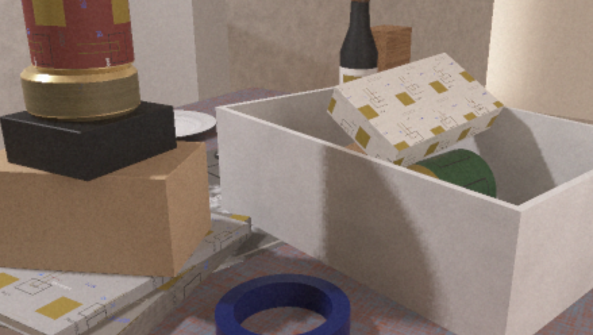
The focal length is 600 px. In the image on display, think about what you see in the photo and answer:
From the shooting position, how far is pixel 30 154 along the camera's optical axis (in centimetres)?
48.9

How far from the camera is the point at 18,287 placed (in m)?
0.49

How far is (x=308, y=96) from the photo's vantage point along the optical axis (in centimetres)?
74.1

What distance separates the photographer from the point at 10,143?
498 millimetres

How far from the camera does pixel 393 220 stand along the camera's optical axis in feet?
1.60

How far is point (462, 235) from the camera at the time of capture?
43.4cm

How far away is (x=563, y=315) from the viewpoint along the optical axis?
0.48 metres

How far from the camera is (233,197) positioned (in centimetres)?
68.5

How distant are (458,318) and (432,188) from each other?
0.10 meters

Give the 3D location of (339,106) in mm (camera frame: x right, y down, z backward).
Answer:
(45, -61, -592)

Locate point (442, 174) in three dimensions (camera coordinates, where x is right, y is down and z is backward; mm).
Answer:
(145, 7, -576)

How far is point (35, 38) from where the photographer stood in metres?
0.47

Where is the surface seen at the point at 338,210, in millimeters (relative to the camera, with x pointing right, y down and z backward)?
(40, 39, -543)
